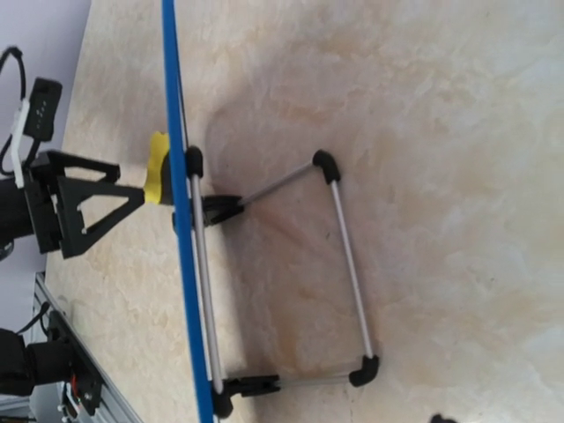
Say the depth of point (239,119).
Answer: Somewhere near 380 millimetres.
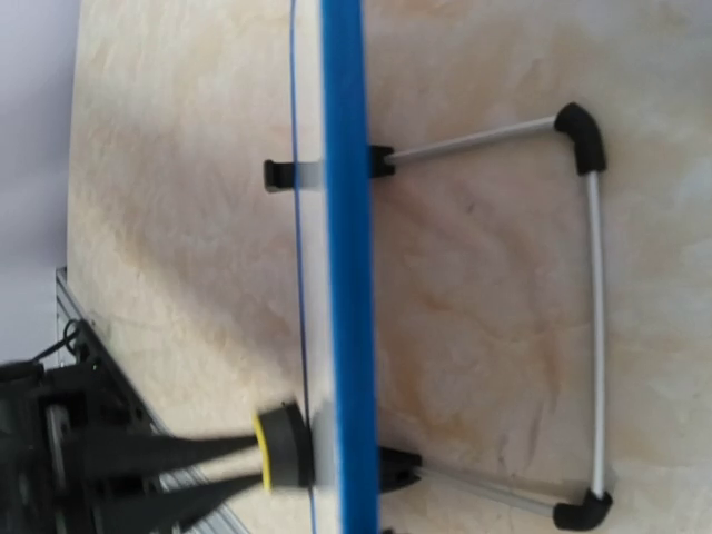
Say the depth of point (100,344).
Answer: Somewhere near 612 millimetres.
